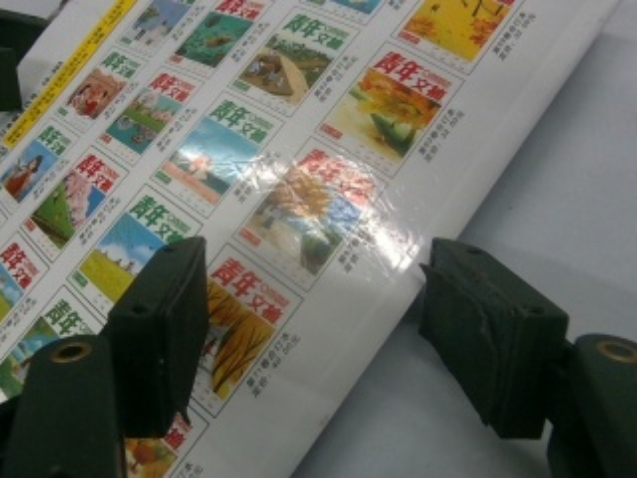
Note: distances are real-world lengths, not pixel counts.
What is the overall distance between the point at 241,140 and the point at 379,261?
54 millimetres

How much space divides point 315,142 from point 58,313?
3.23 inches

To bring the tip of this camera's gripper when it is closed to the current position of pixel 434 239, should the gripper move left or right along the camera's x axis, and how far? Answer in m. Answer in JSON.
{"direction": "right", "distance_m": 0.026}

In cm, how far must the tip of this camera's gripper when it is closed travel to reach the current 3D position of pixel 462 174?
4.5

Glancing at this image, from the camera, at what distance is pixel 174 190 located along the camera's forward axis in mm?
125

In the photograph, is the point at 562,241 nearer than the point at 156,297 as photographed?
No

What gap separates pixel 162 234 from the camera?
10.6 cm

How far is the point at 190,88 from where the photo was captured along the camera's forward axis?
0.138m

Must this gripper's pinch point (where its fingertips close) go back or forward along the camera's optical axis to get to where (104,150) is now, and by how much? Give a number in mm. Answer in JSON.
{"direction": "forward", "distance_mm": 26}

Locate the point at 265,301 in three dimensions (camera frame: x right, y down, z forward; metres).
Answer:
(-0.014, 0.016, 0.109)

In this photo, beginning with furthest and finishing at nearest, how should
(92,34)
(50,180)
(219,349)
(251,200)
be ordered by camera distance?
(92,34) → (50,180) → (251,200) → (219,349)

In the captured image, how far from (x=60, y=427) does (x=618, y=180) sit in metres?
0.137

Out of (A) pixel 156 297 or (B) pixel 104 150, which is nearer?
(A) pixel 156 297

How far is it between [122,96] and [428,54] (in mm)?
101

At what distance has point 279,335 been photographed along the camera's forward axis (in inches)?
4.18

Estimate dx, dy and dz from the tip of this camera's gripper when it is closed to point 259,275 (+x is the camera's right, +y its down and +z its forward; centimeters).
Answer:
(-1.3, 0.3, -0.4)

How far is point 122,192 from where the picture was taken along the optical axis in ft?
0.426

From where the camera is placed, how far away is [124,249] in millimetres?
108

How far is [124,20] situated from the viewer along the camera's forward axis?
0.160 metres

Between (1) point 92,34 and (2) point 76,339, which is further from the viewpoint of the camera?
(1) point 92,34

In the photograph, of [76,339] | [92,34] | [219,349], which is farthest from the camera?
[92,34]

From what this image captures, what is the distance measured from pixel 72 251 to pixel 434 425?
4.47 inches

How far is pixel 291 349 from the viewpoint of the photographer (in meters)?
0.105

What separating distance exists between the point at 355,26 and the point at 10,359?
13.4 cm

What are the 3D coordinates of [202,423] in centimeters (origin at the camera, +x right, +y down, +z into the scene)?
(-2.7, 4.3, 9.8)

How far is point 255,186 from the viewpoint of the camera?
0.120 meters

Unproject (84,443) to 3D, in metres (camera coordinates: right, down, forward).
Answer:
(-0.026, 0.023, 0.046)
